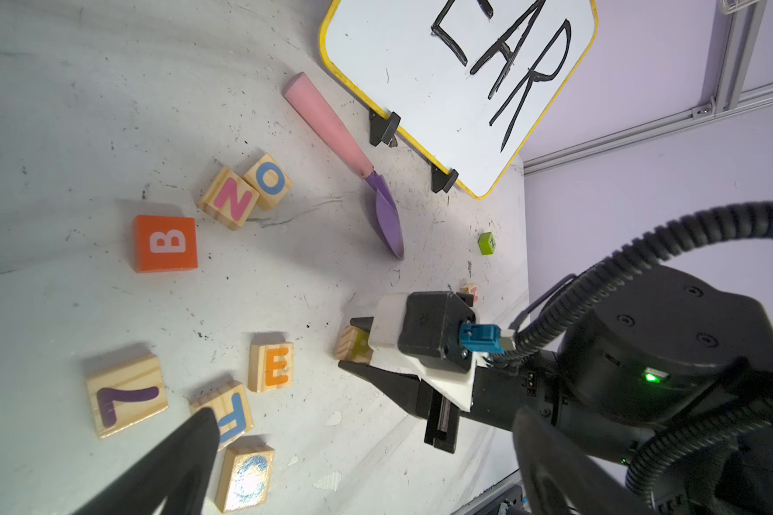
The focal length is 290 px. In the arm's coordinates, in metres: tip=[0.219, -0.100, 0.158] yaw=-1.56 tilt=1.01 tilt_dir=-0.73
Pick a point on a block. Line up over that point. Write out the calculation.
Block: pixel (127, 395)
Going straight down, the gripper lands at: (206, 374)
Gap right in the image: about -0.042 m
Gap up in the image: about -0.005 m
Image right, in the arm's axes = (cos(yaw), sin(yaw)) = (cos(-1.56), sin(-1.56)) = (0.011, -1.000)
Image up, in the arm's axes = (-sin(yaw), cos(yaw)) = (1.000, 0.011)
Move = gap right * image right + gap up * image up = -0.042 * (0.011, -1.000) + (-0.005) * (1.000, 0.011) = (-0.005, 0.042) m
New position = tip + move = (0.219, -0.100) + (-0.005, 0.042) = (0.214, -0.058) m
Distance to move = sqrt((-0.005)^2 + 0.042^2) = 0.042 m
Lined up before moving (within 0.02 m)? 0.042 >= 0.02, so no
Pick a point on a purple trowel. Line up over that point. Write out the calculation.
Purple trowel: pixel (302, 93)
Going straight down, the gripper lands at: (206, 374)
Gap right in the image: about 0.046 m
Gap up in the image: about 0.211 m
Image right, in the arm's axes = (cos(yaw), sin(yaw)) = (cos(-1.56), sin(-1.56)) = (0.011, -1.000)
Image up, in the arm's axes = (-sin(yaw), cos(yaw)) = (1.000, 0.011)
Move = gap right * image right + gap up * image up = 0.046 * (0.011, -1.000) + 0.211 * (1.000, 0.011) = (0.212, -0.044) m
New position = tip + move = (0.219, -0.100) + (0.212, -0.044) = (0.431, -0.144) m
Distance to move = sqrt(0.212^2 + (-0.044)^2) = 0.217 m
Lined up before moving (within 0.02 m)? 0.217 >= 0.02, so no
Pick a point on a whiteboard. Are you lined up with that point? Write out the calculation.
Whiteboard: pixel (421, 57)
Going straight down, the gripper lands at: (206, 374)
Gap right in the image: about 0.161 m
Gap up in the image: about 0.295 m
Image right, in the arm's axes = (cos(yaw), sin(yaw)) = (cos(-1.56), sin(-1.56)) = (0.011, -1.000)
Image up, in the arm's axes = (-sin(yaw), cos(yaw)) = (1.000, 0.011)
Move = gap right * image right + gap up * image up = 0.161 * (0.011, -1.000) + 0.295 * (1.000, 0.011) = (0.297, -0.158) m
New position = tip + move = (0.219, -0.100) + (0.297, -0.158) = (0.516, -0.258) m
Distance to move = sqrt(0.297^2 + (-0.158)^2) = 0.336 m
Lined up (within 0.02 m)? 0.336 >= 0.02, so no
